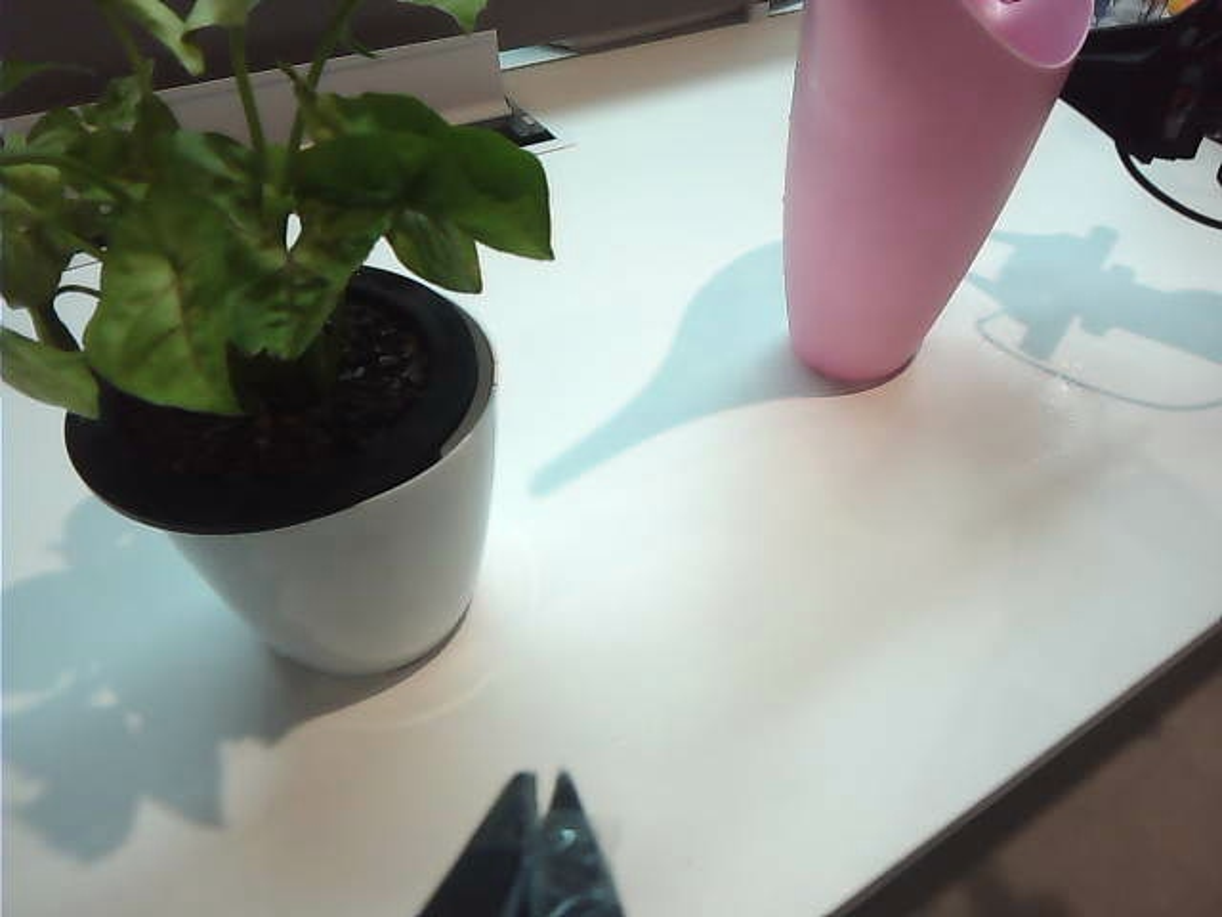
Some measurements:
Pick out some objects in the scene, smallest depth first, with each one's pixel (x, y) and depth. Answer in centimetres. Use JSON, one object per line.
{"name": "potted green plant", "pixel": [212, 539], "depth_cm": 25.8}
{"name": "pink watering can", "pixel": [915, 123], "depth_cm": 35.8}

